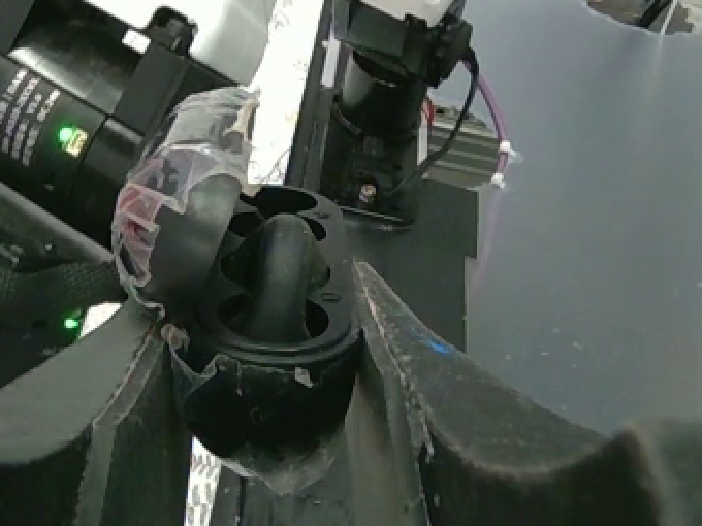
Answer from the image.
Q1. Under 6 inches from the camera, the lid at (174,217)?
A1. Yes

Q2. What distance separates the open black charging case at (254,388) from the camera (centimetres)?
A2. 10.0 centimetres

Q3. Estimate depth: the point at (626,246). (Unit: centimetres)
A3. 60.2 centimetres

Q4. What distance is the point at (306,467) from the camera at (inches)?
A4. 4.5 inches

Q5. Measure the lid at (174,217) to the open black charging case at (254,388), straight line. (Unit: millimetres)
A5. 23 millimetres

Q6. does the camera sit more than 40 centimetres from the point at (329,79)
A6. Yes

